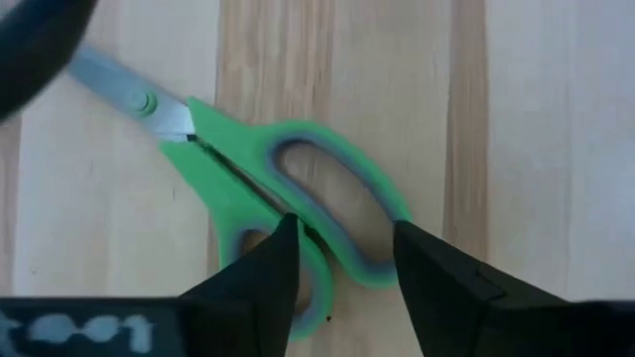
the table at column 537, row 149 depth from viewpoint (millimetres) = 115
the table at column 537, row 149 distance from the surface at column 119, row 55 (millimetres) = 168
sensor-to-surface at column 127, row 181 distance (millimetres) = 132
depth order the surface at column 605, row 99 vs the surface at column 49, row 291 - farther = surface at column 49, row 291
